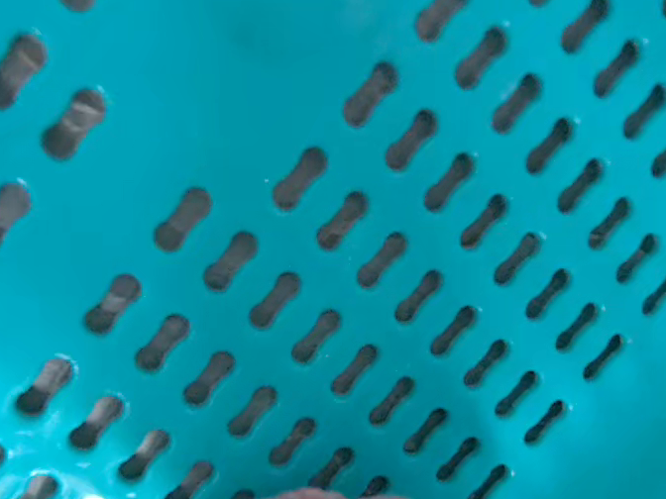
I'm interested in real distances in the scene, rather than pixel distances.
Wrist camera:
* **pixel x=577, y=210 distance from pixel x=264, y=114:** 2.1 inches
* **pixel x=82, y=259 distance from pixel x=392, y=53:** 2.0 inches
* **pixel x=658, y=254 distance from pixel x=114, y=478:** 3.7 inches
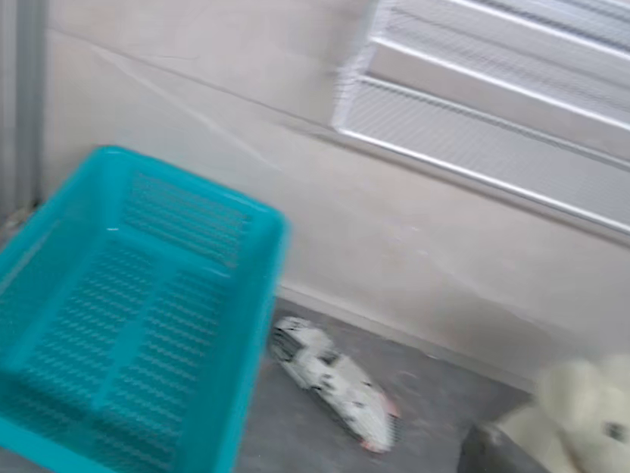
* **pixel x=379, y=264 distance from pixel x=362, y=4:** 12.2 inches
* **pixel x=430, y=443 distance from pixel x=447, y=258:** 7.8 inches
* **pixel x=47, y=10 distance from pixel x=138, y=242:** 11.4 inches
